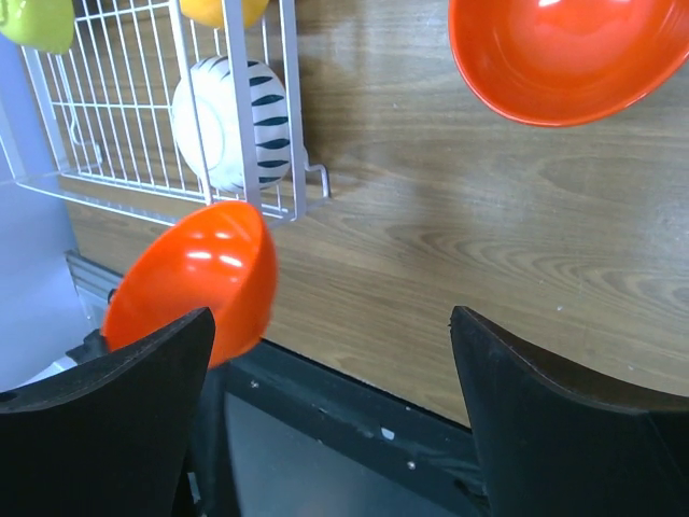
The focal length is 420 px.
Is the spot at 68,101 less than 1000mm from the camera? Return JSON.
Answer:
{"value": true}
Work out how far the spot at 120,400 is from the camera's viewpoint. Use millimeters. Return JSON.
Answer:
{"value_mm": 88}
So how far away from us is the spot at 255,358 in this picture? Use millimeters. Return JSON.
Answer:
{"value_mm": 568}
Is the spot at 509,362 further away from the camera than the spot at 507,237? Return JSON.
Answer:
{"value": false}
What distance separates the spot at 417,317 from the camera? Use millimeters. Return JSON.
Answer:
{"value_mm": 397}
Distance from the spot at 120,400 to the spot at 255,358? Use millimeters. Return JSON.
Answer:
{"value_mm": 496}
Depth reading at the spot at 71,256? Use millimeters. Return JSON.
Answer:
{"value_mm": 782}
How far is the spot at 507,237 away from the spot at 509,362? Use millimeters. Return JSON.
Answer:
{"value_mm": 247}
